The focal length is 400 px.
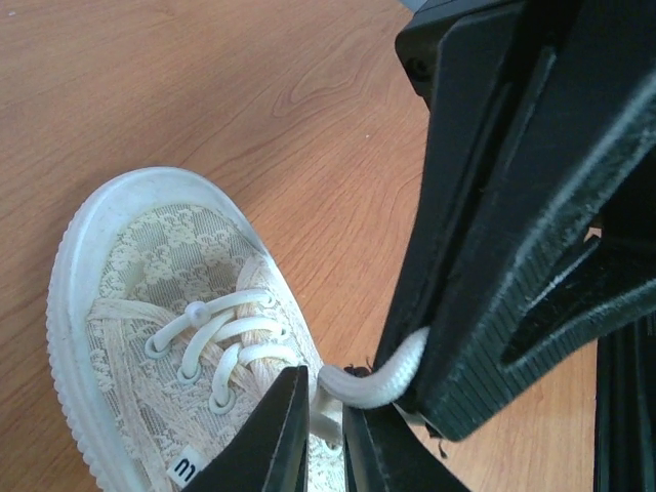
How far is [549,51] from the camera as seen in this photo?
0.068 meters

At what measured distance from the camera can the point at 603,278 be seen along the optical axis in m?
0.080

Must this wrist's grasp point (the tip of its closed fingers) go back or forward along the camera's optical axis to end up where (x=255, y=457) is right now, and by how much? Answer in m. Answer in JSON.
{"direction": "back", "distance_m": 0.037}

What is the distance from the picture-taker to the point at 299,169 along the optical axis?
287mm

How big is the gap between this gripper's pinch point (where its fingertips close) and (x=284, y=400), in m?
0.022

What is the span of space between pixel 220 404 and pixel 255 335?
2.8 centimetres

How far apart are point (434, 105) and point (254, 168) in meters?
0.202

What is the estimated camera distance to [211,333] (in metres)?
0.149

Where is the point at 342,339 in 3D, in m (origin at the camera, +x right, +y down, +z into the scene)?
(0.011, 0.053, 0.232)

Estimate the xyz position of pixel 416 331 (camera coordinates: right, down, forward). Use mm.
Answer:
(16, 14, 68)

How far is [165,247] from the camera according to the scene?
0.171 metres

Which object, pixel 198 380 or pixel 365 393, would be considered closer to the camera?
pixel 365 393

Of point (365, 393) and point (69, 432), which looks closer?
point (365, 393)

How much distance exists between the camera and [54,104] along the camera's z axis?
9.17 inches

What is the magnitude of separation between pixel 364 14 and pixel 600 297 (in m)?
0.467

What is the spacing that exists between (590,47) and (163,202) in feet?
0.511

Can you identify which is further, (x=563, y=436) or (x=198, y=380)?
(x=563, y=436)

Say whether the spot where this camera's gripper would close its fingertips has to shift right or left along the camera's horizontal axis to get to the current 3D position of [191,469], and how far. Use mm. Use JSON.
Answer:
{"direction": "left", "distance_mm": 42}

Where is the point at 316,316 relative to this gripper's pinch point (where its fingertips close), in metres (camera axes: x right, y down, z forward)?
(-0.005, 0.005, 0.138)

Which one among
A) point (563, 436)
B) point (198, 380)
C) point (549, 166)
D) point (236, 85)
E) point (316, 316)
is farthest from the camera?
point (236, 85)

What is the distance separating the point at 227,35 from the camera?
0.332 meters

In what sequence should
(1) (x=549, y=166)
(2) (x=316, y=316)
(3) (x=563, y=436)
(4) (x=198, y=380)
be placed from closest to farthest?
(1) (x=549, y=166) → (4) (x=198, y=380) → (2) (x=316, y=316) → (3) (x=563, y=436)

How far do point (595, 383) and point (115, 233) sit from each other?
0.338m

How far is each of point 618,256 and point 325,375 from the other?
0.219 ft

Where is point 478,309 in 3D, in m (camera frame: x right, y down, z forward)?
(0.023, 0.009, 0.061)

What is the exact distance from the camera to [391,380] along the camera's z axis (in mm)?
66

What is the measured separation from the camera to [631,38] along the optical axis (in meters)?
0.058
